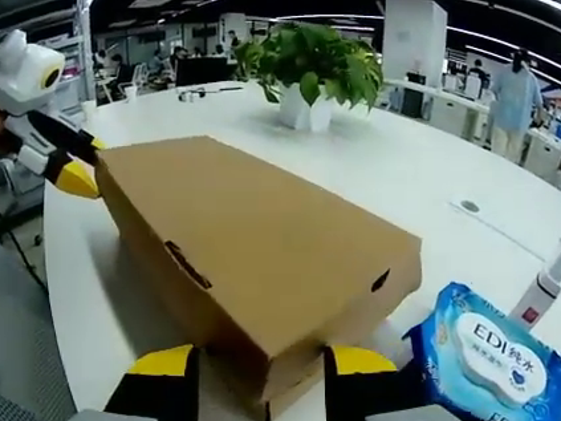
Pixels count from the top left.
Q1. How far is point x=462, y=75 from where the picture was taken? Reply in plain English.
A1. Looks like 4.21 m.

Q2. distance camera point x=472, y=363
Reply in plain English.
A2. Looks like 0.14 m.

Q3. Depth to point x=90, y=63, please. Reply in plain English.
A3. Close to 1.49 m.

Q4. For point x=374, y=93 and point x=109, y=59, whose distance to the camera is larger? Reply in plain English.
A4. Point x=109, y=59 is the farther one.

